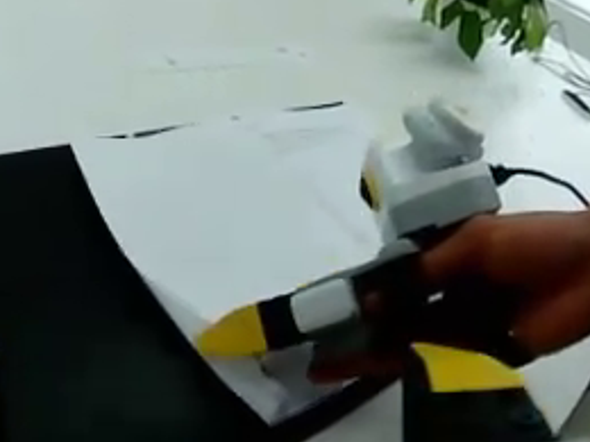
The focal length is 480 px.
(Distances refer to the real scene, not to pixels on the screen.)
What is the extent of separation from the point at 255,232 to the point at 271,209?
1.33 inches

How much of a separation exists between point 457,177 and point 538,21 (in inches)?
35.49

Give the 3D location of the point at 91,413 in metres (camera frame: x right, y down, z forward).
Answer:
(-0.106, 0.112, 0.236)

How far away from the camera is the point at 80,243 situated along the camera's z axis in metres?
0.324

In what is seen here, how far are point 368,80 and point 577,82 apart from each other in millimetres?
929

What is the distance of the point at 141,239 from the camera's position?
344mm

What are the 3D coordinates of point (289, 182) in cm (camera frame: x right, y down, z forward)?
(-0.5, -3.5, 43.9)

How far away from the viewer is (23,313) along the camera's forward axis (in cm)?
26.4

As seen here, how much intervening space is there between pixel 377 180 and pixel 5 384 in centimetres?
24.4

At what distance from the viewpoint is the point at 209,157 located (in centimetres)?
44.0

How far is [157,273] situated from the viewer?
0.324 m

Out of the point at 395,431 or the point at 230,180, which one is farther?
the point at 230,180

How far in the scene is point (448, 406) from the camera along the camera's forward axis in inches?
3.47

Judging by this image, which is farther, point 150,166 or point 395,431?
point 150,166

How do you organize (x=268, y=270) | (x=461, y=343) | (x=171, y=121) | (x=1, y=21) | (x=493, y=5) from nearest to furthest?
(x=461, y=343)
(x=268, y=270)
(x=171, y=121)
(x=1, y=21)
(x=493, y=5)

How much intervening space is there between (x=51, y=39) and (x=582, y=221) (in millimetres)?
644

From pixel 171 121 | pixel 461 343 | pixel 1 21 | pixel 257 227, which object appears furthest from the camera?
pixel 1 21

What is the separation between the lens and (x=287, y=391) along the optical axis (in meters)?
0.282

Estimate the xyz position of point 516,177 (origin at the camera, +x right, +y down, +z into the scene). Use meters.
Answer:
(0.301, -0.046, 0.598)

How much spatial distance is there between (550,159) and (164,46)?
0.620 m

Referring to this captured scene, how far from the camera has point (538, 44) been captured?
0.936 meters

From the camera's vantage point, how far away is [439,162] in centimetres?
25.3

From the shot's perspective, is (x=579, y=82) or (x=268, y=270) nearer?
(x=268, y=270)
